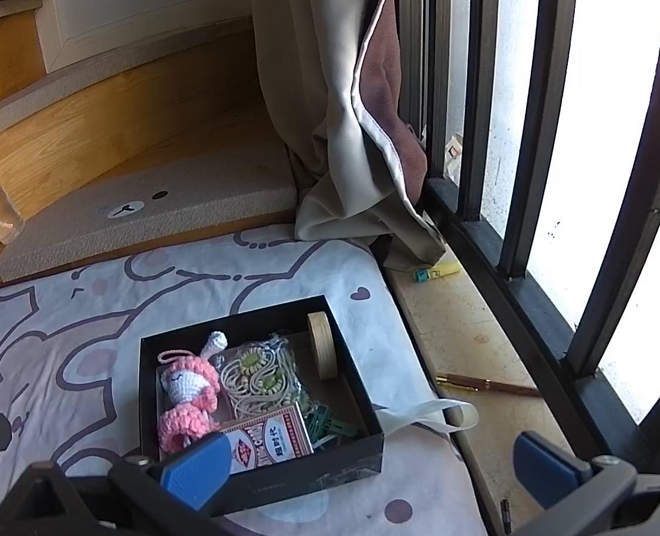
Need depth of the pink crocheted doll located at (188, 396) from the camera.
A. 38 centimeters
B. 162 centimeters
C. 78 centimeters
A

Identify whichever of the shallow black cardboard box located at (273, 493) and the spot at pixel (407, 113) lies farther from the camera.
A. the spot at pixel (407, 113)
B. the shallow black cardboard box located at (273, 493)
A

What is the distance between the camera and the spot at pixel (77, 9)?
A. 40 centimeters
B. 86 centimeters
B

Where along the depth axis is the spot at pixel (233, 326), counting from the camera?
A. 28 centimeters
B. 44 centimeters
B

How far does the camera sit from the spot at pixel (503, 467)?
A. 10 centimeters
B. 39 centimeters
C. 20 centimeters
B

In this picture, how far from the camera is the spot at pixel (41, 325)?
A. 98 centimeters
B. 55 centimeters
B

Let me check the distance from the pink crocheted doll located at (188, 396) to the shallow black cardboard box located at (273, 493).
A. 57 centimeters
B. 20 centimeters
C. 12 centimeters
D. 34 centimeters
C

